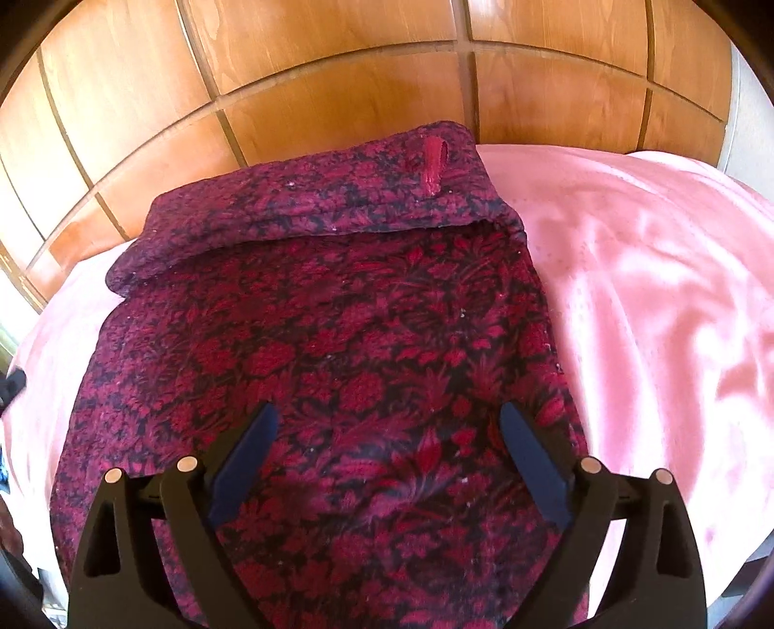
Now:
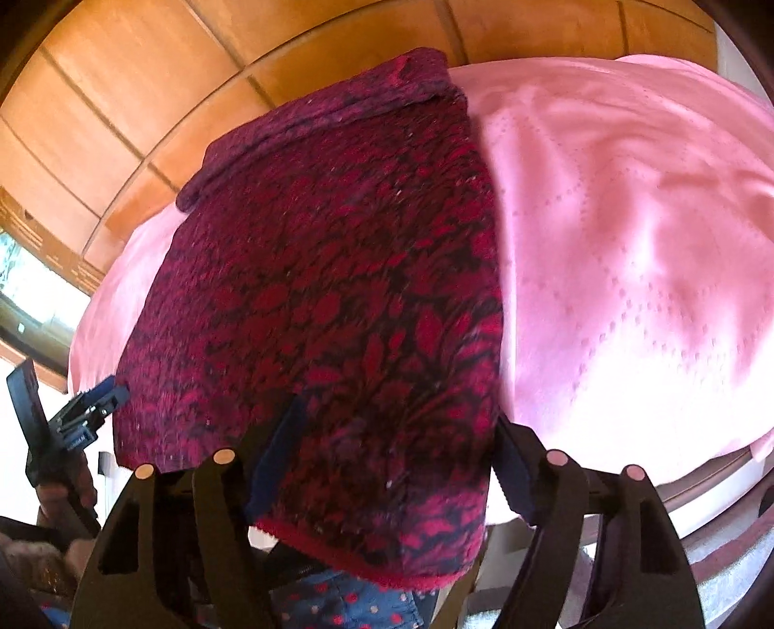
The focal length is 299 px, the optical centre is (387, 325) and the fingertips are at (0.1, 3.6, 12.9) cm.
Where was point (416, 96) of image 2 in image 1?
[458, 218]
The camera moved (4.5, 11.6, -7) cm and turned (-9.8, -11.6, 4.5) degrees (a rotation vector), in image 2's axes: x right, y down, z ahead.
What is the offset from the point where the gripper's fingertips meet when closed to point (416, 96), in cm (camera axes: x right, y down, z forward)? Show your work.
Same point in image 1: (458, 218)
Lens distortion: large, but it has little effect on this depth
Without the rotation = (458, 218) rotated by (9.8, 11.6, -4.5) degrees = (523, 136)
Disparity in x = 523 - 416 = 107 px
Pixels from centre = 523 - 387 = 136 px
Depth = (focal length * move right - pixels from centre * move ahead) / disparity = (299 * 4.5 - 136 * (-7)) / 107 = (1345.5 - (-952)) / 107 = 2297.5 / 107 = 21.5 cm
Right of the camera ~ 2.7 cm
Down from the camera ~ -21.0 cm
From the fingertips = (right, down, depth) - fingertips = (2.7, -21.0, 21.5) - (0.1, 3.6, 12.9) = (2.6, -24.6, 8.6) cm
Between the fingers? no
